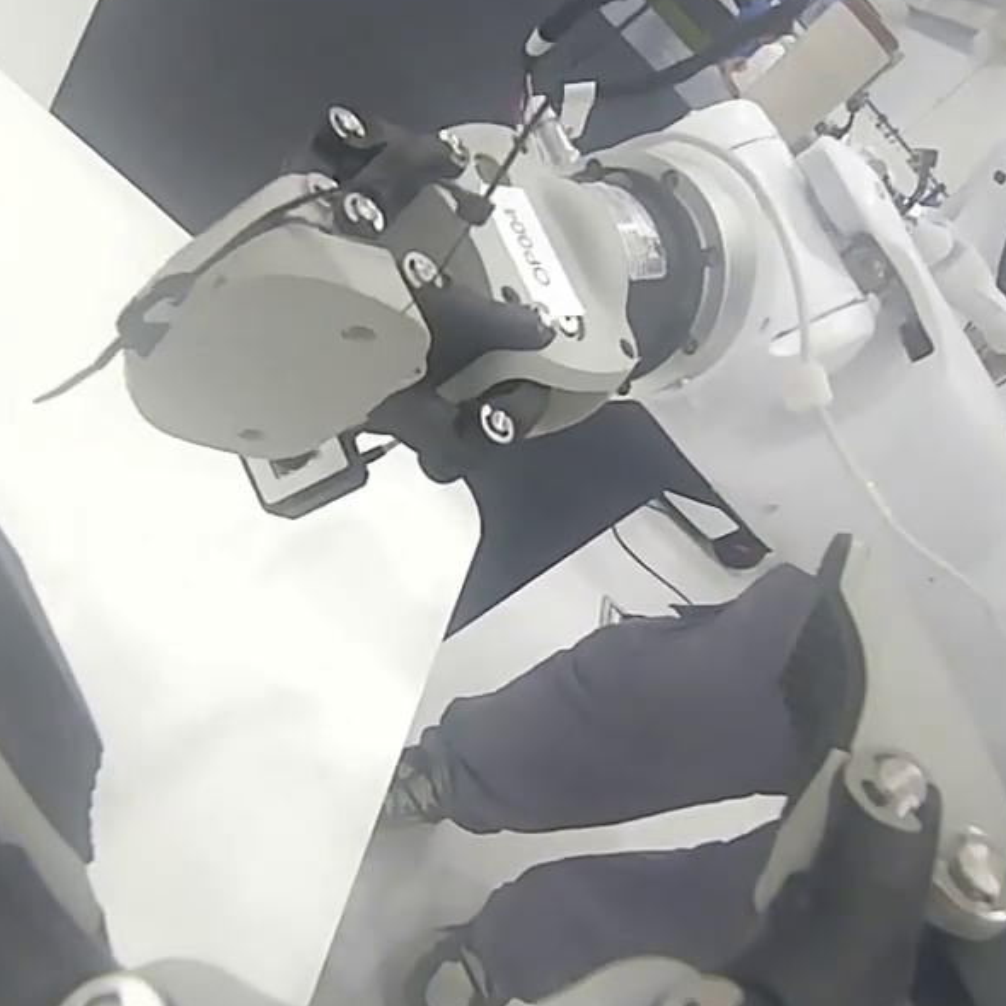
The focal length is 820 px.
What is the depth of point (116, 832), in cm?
31.7
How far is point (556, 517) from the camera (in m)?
0.85
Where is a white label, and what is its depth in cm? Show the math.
Position in the image: (519, 222)
Opposite edges: (499, 190), (566, 319)
Apparent span = √((566 - 499)² + (319 - 190)²) = 145 px
Real span ≈ 3.5 cm
Depth = focal length · real span / apparent span = 820 · 3.5 / 145 = 19.8 cm
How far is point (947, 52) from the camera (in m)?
5.34
